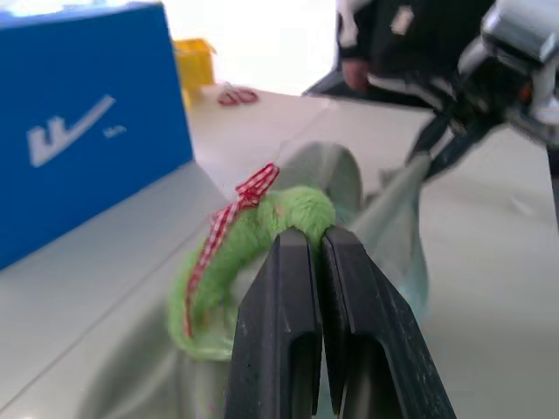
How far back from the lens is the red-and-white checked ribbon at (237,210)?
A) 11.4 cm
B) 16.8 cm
A

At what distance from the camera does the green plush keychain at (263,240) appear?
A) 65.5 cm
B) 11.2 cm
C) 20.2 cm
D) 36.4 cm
B

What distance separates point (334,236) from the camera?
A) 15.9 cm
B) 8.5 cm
B

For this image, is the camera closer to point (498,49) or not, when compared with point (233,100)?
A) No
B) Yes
B

